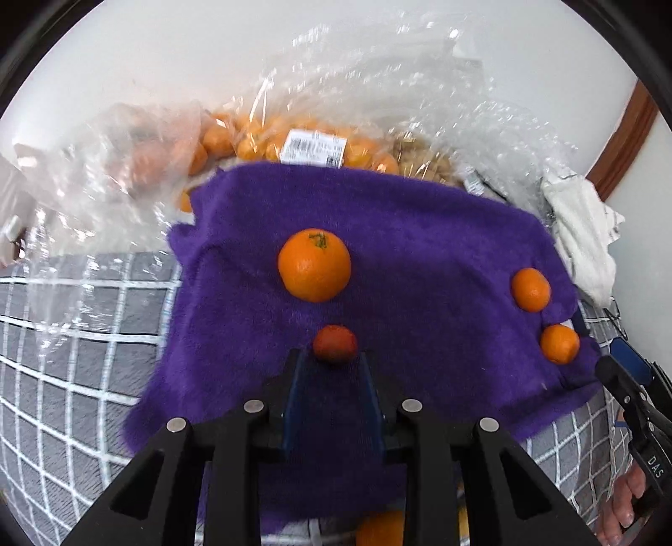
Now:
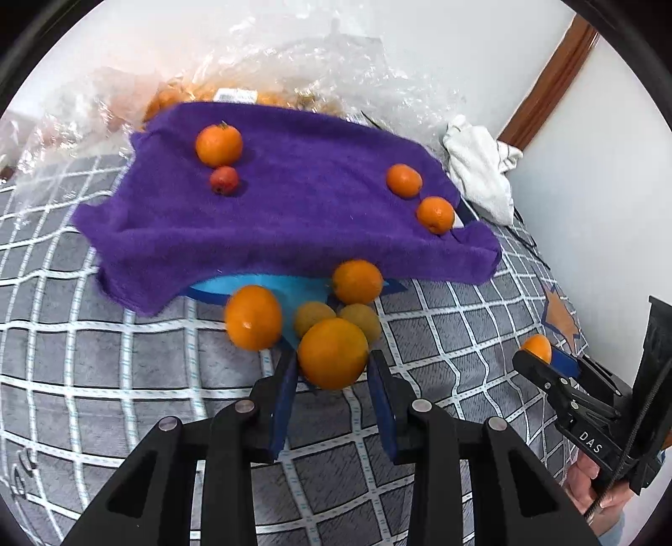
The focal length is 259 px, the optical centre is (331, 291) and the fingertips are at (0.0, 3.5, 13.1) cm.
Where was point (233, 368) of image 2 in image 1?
out of view
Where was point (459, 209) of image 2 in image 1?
[574, 317]
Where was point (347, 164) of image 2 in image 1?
[470, 263]
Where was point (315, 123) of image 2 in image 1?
[430, 199]
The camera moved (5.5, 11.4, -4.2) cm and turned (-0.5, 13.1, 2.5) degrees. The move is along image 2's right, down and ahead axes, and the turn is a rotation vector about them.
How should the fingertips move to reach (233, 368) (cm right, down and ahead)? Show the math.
Same point in image 1: out of view, so can't triangulate
Depth by eye ≈ 12.8 cm
Right of the camera ≈ -5.3 cm
Down from the camera ≈ 4.2 cm
From the fingertips = (right, down, depth) − fingertips = (-5.3, 4.2, 12.8) − (0.0, 3.5, 13.1) = (-5.3, 0.7, -0.3) cm
Between the fingers? no
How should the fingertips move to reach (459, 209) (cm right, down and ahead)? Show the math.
Same point in image 1: (574, 317)
Lens distortion: too large to triangulate
Depth by eye ≈ 27.3 cm
Right of the camera ≈ 15.4 cm
Down from the camera ≈ -9.9 cm
From the fingertips = (right, down, depth) − fingertips = (15.4, -9.9, 27.3) − (0.0, 3.5, 13.1) = (15.4, -13.4, 14.2) cm
Between the fingers? no
